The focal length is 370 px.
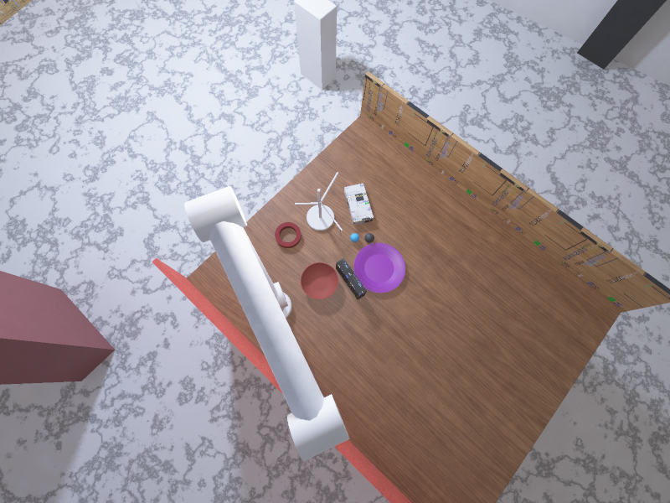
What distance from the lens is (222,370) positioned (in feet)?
7.063

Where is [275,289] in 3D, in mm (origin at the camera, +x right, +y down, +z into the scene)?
(-209, 135, 1302)

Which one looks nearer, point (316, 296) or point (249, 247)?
point (249, 247)

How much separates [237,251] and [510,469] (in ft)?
4.284

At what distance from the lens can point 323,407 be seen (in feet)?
2.570

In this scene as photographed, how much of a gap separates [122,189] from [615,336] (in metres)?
3.299

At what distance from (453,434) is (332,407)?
2.780ft

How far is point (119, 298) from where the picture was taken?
7.457 ft

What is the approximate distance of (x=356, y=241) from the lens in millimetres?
1608

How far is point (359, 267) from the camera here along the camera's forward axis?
158.2cm

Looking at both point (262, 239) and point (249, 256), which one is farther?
point (262, 239)

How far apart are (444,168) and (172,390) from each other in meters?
1.906

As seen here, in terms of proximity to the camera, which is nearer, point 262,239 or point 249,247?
point 249,247

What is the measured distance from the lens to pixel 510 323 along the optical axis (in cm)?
152.8

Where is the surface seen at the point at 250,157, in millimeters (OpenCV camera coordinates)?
(-593, -663, 2594)

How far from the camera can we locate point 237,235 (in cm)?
81.4

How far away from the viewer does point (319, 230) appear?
1632mm

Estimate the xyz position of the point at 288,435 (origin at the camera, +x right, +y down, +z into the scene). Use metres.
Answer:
(-0.259, 1.023, 2.051)

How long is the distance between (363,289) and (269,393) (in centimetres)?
104.9

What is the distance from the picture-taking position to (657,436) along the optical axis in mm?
2077

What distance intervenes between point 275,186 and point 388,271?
4.116 ft
